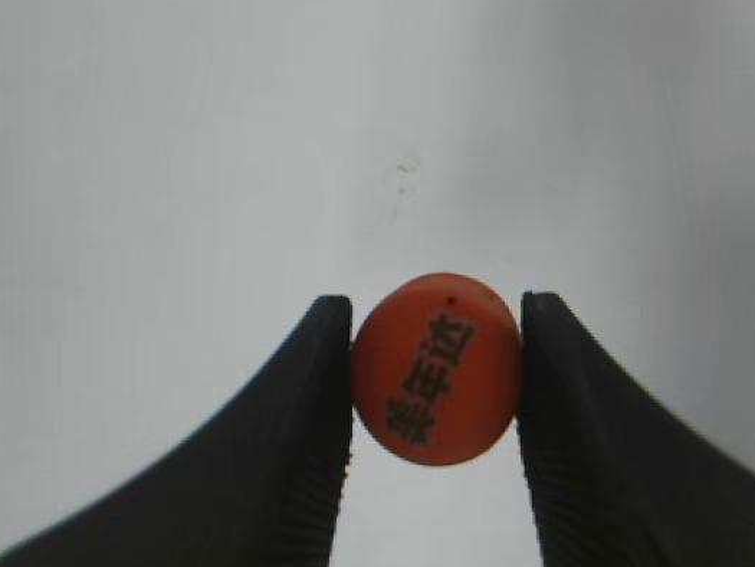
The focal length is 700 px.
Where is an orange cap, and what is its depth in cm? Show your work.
Position in the image: (435, 361)
Edges: (436, 274), (436, 464)
Size in pixels = 464 - 274 = 190 px
Actual size ≈ 3.0 cm
Depth = focal length · actual size / size in pixels = 700 · 3.0 / 190 = 11.1 cm
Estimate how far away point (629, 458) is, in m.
0.073
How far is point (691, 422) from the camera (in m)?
0.246
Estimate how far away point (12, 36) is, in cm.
27.9
